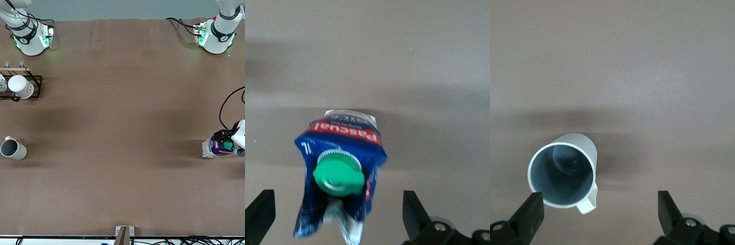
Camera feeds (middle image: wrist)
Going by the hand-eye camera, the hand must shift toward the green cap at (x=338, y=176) up.
